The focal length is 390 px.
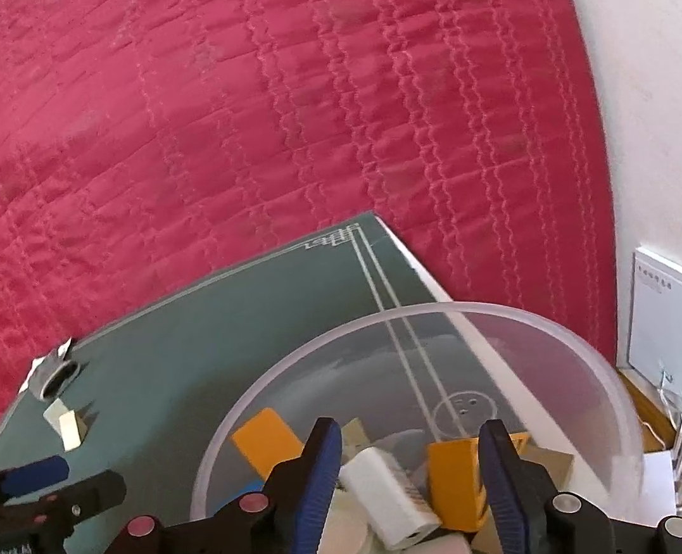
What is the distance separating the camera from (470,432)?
192mm

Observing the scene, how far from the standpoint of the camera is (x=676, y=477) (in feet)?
1.792

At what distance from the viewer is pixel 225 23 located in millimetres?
527

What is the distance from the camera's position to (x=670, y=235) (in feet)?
1.808

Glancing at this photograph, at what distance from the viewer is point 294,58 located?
21.98 inches

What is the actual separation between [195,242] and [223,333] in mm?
277

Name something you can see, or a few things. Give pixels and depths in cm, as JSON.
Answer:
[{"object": "bowl", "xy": [595, 378], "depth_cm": 15.7}, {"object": "white box", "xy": [390, 492], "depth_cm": 13.9}]

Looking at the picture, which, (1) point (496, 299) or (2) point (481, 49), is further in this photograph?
(1) point (496, 299)

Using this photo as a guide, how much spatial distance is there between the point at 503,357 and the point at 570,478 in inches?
4.20

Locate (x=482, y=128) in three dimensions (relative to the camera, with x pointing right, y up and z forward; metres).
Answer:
(0.233, 0.266, 0.615)

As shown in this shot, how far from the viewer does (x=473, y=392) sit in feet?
0.721

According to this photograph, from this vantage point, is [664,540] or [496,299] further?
[496,299]

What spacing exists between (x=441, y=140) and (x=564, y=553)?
0.649 m

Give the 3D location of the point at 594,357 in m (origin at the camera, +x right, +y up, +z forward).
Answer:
(0.126, -0.038, 0.163)

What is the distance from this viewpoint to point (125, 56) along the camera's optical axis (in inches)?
20.47

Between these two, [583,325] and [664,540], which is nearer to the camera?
[664,540]

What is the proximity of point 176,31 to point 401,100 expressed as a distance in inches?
15.96

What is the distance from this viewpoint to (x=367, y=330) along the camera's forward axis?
0.271 m
